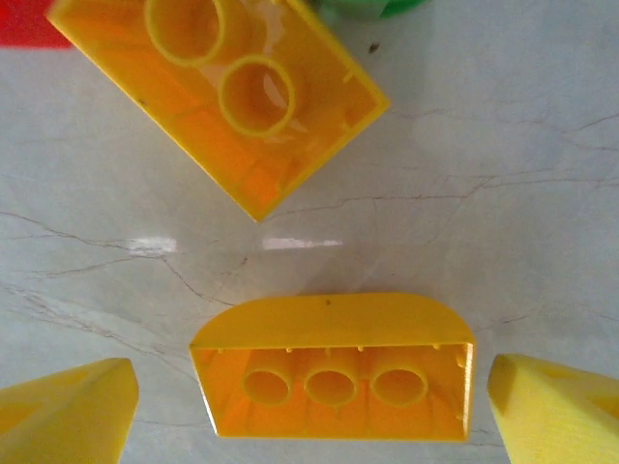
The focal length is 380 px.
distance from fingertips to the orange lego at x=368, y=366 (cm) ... 1.4
